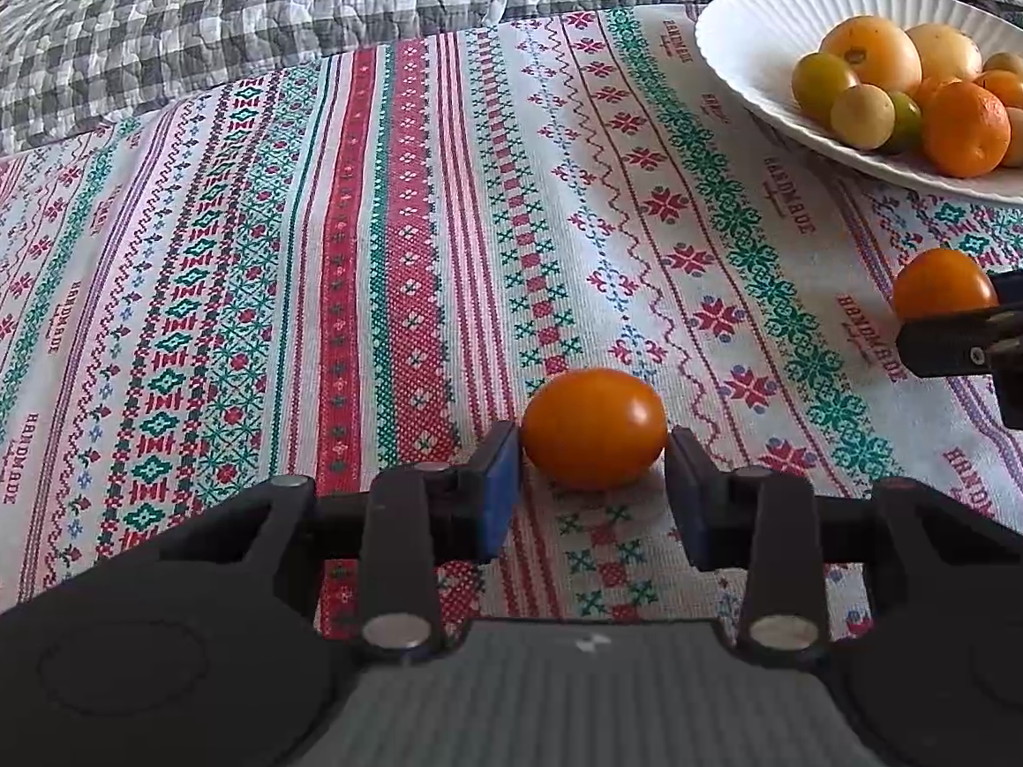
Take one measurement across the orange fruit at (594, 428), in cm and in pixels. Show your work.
Actual span ≈ 2.9 cm
Edges: (594, 367), (594, 492)
Span in the image = 492 - 367 = 125 px
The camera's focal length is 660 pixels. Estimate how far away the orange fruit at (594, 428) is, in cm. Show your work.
Depth = focal length × actual span / span in the image = 660 × 2.9 / 125 = 15.3 cm
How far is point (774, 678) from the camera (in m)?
0.05
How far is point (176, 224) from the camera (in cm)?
25.5
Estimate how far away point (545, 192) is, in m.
0.25
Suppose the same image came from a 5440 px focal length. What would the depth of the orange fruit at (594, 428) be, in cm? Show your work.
Depth = focal length × actual span / span in the image = 5440 × 2.9 / 125 = 126.2 cm
